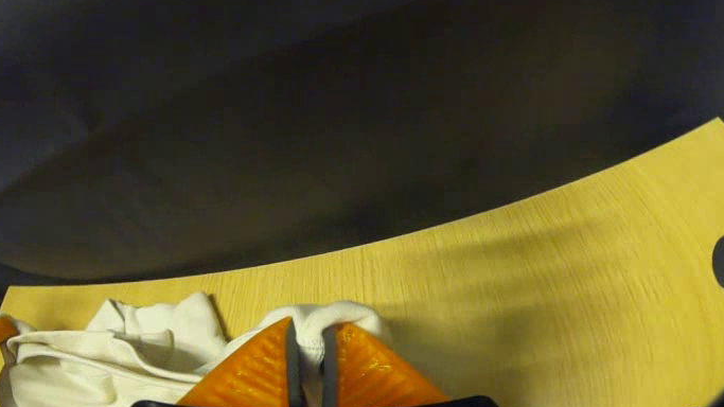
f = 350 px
<question>Please tell me the depth of pixel (286, 260) as seen from the camera.
(a) 12.1 inches (b) 23.7 inches</question>
<answer>a</answer>
<question>Camera-to-pixel (336, 182) range?
(a) 4.2 inches (b) 13.6 inches (c) 9.2 inches (d) 6.2 inches</question>
<answer>c</answer>
<question>Give me the range from the camera to pixel (144, 250).
(a) 24.9 inches (b) 36.8 inches (c) 16.9 inches (d) 11.4 inches</question>
<answer>d</answer>
<question>What's the range from the camera to pixel (391, 390)?
(a) 7.1 inches (b) 3.5 inches (c) 1.8 inches (d) 0.9 inches</question>
<answer>b</answer>
<question>From pixel (144, 250), how far is pixel (442, 226)?
(a) 11.2 inches (b) 6.9 inches (c) 29.3 inches (d) 18.1 inches</question>
<answer>a</answer>
<question>Pixel (411, 342) closer than pixel (442, 226)?
(a) No (b) Yes</question>
<answer>b</answer>
